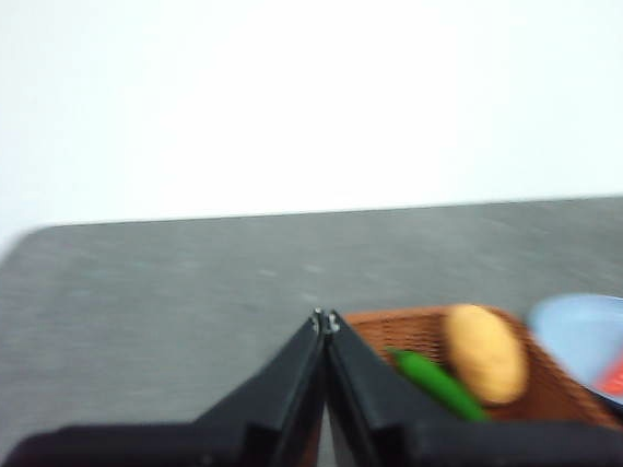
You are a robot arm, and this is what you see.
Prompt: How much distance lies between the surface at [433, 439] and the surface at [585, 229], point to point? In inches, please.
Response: It's about 33.5 in.

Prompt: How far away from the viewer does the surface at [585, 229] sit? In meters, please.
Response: It's roughly 0.790 m from the lens.

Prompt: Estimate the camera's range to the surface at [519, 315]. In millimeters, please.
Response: It's about 583 mm away.

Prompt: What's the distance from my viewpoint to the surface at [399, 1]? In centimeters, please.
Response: Estimated at 70.6 cm.

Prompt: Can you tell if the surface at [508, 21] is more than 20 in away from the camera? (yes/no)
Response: Yes.

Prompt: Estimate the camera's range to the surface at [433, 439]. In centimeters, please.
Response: Looks like 5.5 cm.

